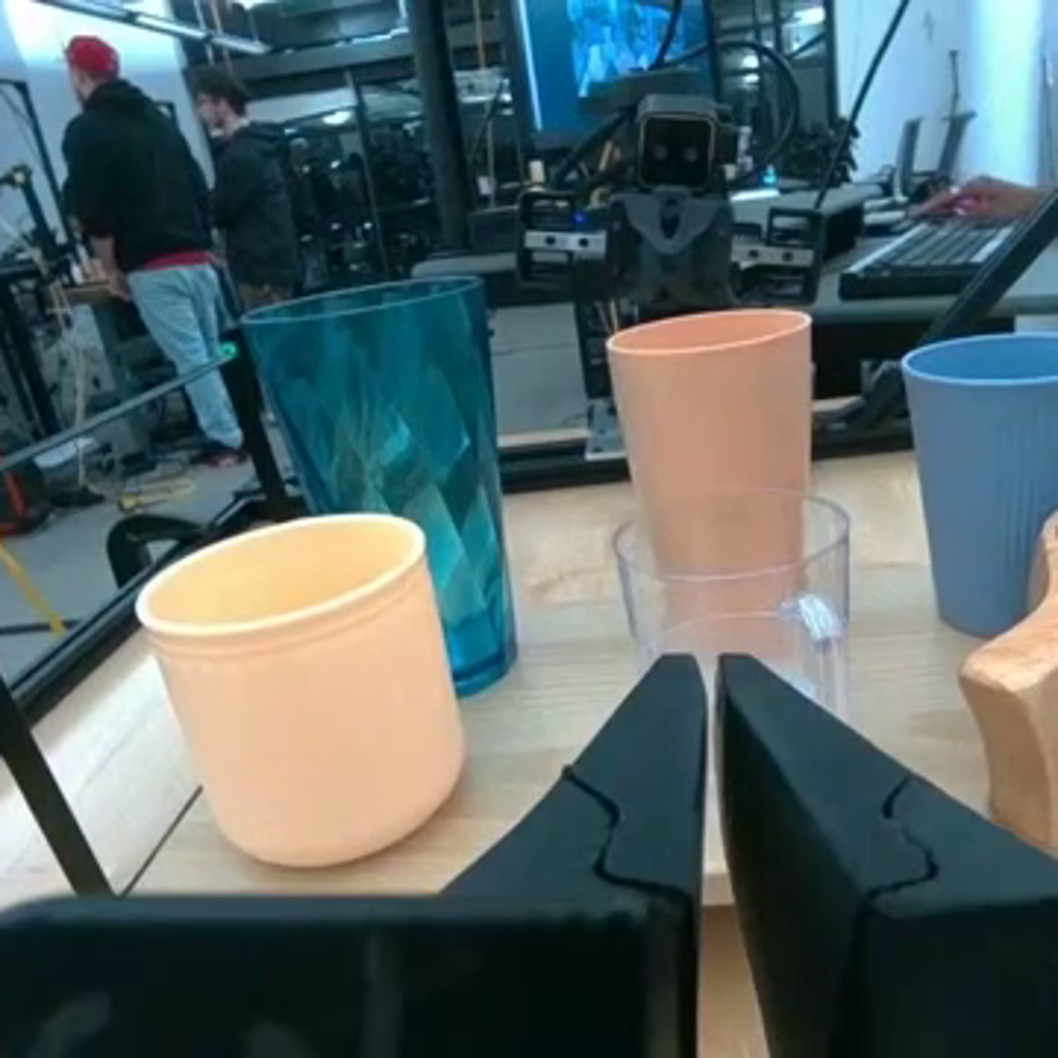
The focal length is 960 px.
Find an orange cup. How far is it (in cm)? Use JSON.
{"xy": [292, 618], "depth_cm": 25.8}
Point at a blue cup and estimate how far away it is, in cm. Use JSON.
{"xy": [1015, 395], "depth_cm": 32.5}
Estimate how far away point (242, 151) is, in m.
4.105
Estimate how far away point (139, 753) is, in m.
0.471
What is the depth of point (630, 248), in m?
0.535
